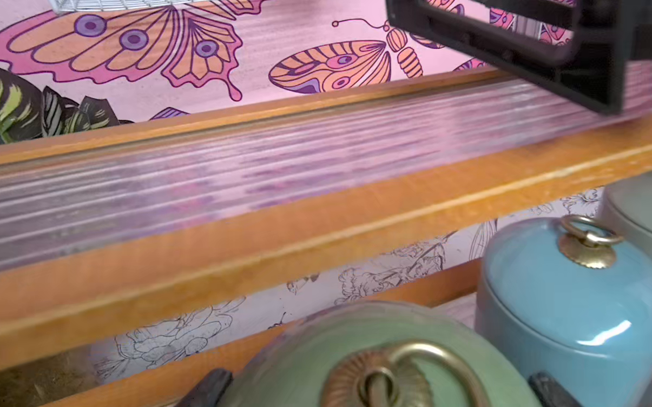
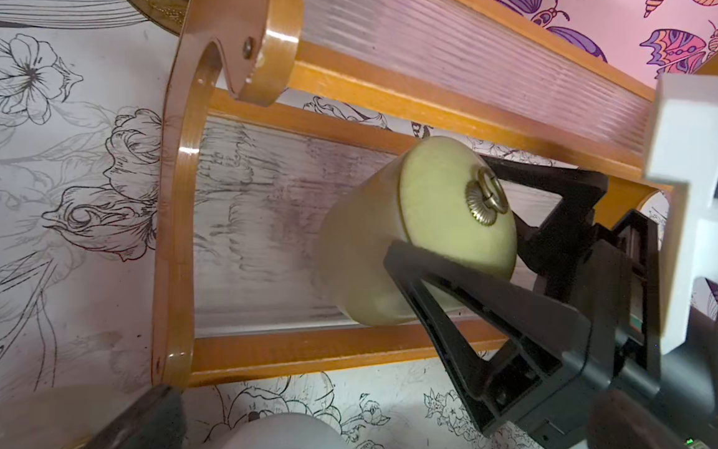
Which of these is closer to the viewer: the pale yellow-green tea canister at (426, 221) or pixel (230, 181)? The pale yellow-green tea canister at (426, 221) is the nearer one.
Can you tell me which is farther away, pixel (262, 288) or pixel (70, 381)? I think pixel (262, 288).
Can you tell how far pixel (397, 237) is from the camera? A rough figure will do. Close to 19 centimetres.
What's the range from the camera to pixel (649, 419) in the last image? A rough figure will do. That's 8 centimetres.
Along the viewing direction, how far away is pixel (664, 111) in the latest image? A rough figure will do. Estimated at 12 centimetres.
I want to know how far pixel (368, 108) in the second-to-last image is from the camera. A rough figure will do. Depth: 15 centimetres.
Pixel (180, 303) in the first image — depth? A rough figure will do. Close to 8 centimetres.
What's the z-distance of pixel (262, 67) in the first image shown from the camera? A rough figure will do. 48 centimetres or so.
